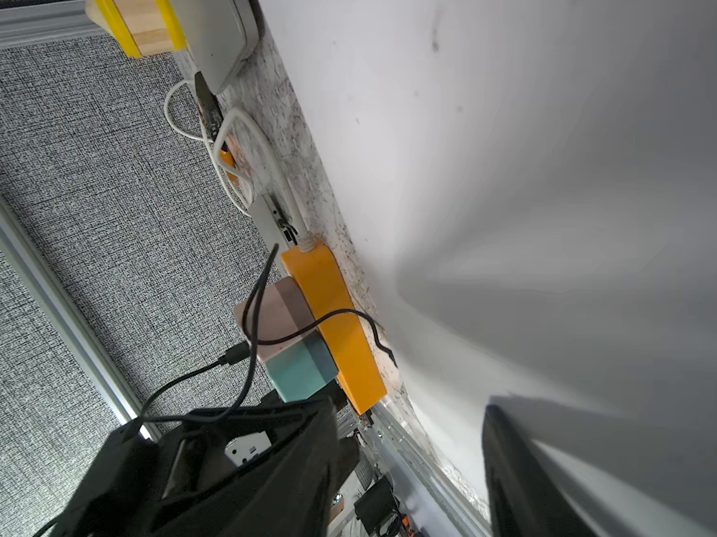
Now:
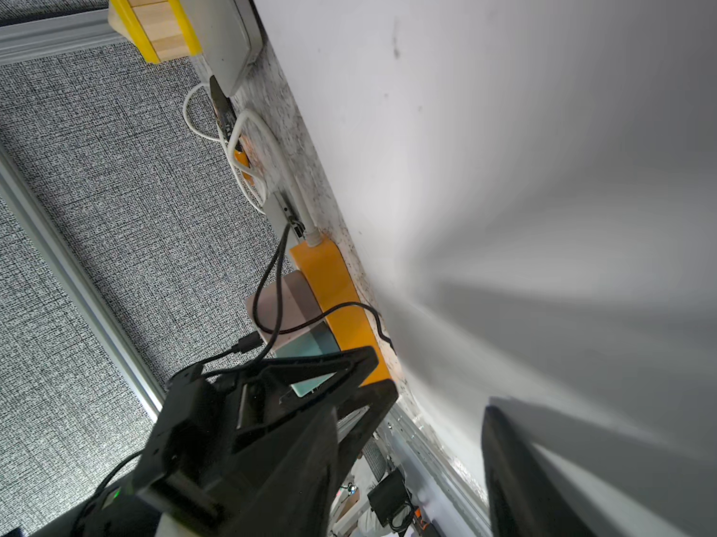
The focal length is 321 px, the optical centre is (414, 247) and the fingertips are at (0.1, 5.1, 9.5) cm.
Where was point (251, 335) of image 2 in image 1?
[239, 346]
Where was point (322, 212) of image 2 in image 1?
[316, 216]
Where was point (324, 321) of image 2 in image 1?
[317, 330]
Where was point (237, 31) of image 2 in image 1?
[232, 24]
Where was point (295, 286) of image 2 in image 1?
[287, 293]
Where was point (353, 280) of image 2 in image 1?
[348, 287]
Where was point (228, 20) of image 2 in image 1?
[221, 12]
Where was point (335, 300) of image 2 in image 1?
[328, 307]
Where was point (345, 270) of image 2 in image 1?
[340, 277]
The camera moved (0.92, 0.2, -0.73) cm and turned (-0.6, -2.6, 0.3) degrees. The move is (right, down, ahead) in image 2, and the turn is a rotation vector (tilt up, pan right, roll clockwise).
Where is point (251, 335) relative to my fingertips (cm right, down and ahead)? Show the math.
Match in image 1: (239, 346)
Lens distortion: small
With the camera's turn undone = (239, 346) rotated by (0.6, 2.6, -0.3) degrees = (258, 341)
Disparity in x = 258 - 251 = 7 px, too small to triangulate
Estimated depth ≈ 26.2 cm
Right of the camera ≈ -13.3 cm
Down from the camera ≈ 6.7 cm
Offset = (right, down, depth) - fingertips = (-13.3, 6.7, 26.2) - (0.1, 5.1, 9.5) = (-13.4, 1.6, 16.7) cm
Between the fingers? no
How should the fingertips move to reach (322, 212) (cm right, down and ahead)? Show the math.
Match in image 1: (316, 216)
Lens distortion: small
With the camera's turn undone = (316, 216) rotated by (0.6, 2.6, -0.3) degrees = (331, 213)
Disparity in x = 331 - 322 = 9 px, too small to triangulate
Estimated depth ≈ 25.5 cm
Right of the camera ≈ -7.3 cm
Down from the camera ≈ -2.6 cm
Offset = (right, down, depth) - fingertips = (-7.3, -2.6, 25.5) - (0.1, 5.1, 9.5) = (-7.4, -7.7, 16.0) cm
Between the fingers? no
